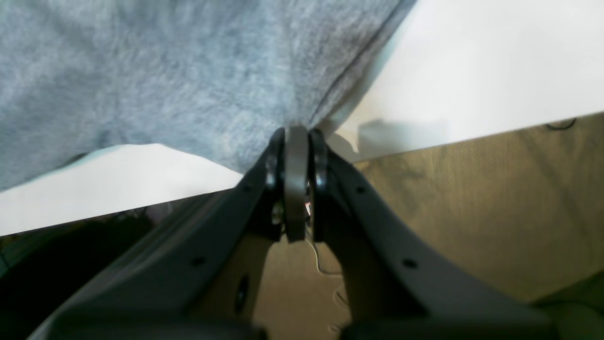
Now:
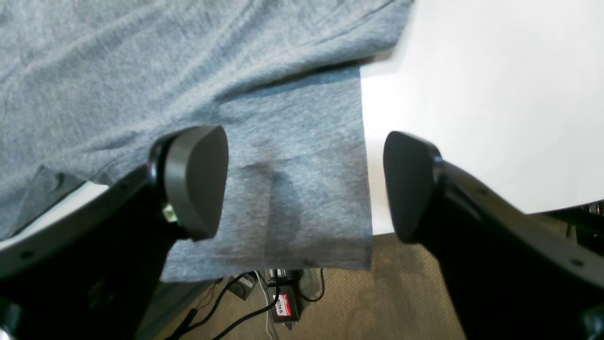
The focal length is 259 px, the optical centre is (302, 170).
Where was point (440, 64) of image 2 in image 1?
out of view
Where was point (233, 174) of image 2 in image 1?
[286, 66]
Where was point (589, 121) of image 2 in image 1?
out of view
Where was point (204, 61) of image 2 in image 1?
out of view
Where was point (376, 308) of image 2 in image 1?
[406, 208]
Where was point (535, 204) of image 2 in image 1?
out of view
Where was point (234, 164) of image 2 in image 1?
[287, 48]
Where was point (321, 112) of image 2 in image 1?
out of view
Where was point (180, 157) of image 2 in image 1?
moved
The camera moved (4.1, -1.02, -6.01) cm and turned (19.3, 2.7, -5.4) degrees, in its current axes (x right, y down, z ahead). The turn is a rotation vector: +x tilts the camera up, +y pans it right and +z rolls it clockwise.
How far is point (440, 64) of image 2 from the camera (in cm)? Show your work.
In image 1: out of view, so can't triangulate
Depth by eye ≈ 16.7 cm
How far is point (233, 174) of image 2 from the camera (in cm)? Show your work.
In image 1: (286, 66)
Lens distortion: small
Corrected for the turn = (286, 66) rotated by (-19.3, -2.7, 5.4) degrees = (280, 157)
Disparity in x = 280 - 233 = 47 px
Pixels from centre = 280 - 302 = -22 px
Depth = (focal length · move right - pixels from centre · move ahead) / disparity = (259 · 4.1 - (-22) · (-6.01)) / 47 = (1061.9 - 132.22) / 47 = 929.68 / 47 = 19.8 cm
